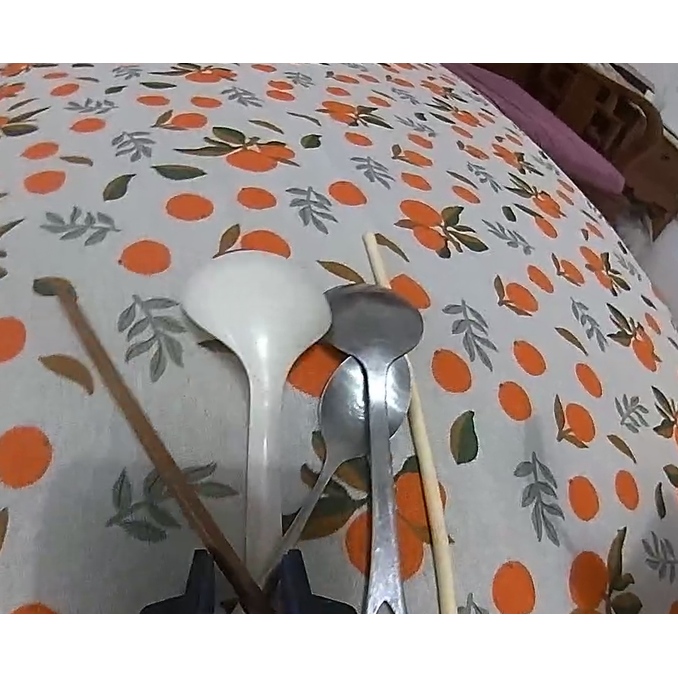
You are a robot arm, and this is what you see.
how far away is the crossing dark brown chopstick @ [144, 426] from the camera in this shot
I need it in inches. 5.3
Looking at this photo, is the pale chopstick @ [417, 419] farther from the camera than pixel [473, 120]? no
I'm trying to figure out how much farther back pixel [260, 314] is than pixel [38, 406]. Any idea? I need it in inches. 1.3
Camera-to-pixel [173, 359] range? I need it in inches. 6.1
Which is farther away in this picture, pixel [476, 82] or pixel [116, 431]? pixel [476, 82]
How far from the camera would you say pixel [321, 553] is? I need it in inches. 5.1
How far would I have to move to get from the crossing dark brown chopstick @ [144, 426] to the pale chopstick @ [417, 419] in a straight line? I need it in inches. 3.8
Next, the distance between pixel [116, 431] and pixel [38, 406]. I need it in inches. 1.1
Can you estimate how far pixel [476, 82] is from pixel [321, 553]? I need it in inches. 43.9
